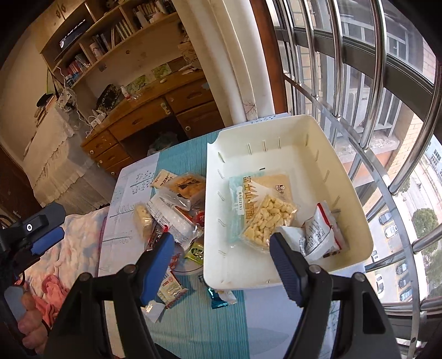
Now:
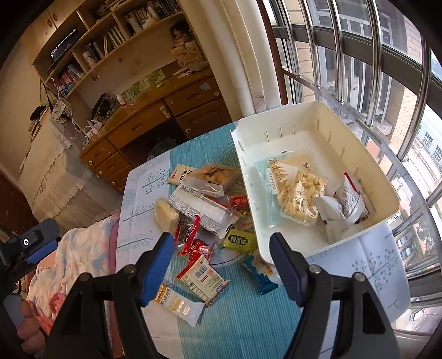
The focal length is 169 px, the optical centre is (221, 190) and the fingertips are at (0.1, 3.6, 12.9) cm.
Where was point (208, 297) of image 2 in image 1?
[168, 300]
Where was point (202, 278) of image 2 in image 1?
[163, 283]
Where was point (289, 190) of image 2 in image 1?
[254, 214]
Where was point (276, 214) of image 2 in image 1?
[237, 236]
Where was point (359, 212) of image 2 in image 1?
[325, 249]
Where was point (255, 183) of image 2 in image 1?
[227, 199]
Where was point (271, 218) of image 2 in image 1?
[232, 239]
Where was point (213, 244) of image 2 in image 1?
[179, 253]
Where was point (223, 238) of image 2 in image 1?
[186, 250]
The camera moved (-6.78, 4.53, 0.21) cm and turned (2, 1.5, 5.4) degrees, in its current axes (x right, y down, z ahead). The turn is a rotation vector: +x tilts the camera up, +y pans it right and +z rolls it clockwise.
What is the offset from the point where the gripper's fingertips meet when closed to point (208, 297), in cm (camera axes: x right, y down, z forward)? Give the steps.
Match in image 1: (168, 300)
Lens distortion: too large to triangulate
Depth ≈ 25.6 cm
Right of the camera ≈ -2.2 cm
Down from the camera ≈ 19.0 cm
From the fingertips = (right, down, depth) - fingertips = (-2.2, 19.0, 25.6) - (0.1, 3.6, 12.9) = (-2.3, 15.4, 12.7) cm
Between the fingers? no
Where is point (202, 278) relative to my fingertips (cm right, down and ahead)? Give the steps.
Match in image 1: (163, 283)
Lens distortion: too large to triangulate
Depth ≈ 27.1 cm
Right of the camera ≈ -3.5 cm
Down from the camera ≈ 15.8 cm
From the fingertips = (right, down, depth) - fingertips = (-3.5, 15.8, 27.1) - (0.1, 3.6, 12.9) = (-3.6, 12.2, 14.2) cm
Between the fingers? no
